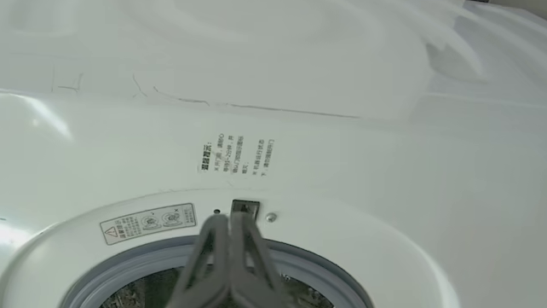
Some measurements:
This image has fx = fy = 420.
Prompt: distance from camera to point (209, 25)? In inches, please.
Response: 16.4

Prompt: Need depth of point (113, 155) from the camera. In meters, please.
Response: 0.281

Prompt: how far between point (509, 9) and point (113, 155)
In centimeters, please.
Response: 78.0

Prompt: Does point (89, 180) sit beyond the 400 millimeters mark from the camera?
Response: nope

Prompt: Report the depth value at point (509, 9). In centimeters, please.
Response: 80.8

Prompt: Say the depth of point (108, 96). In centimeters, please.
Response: 26.2

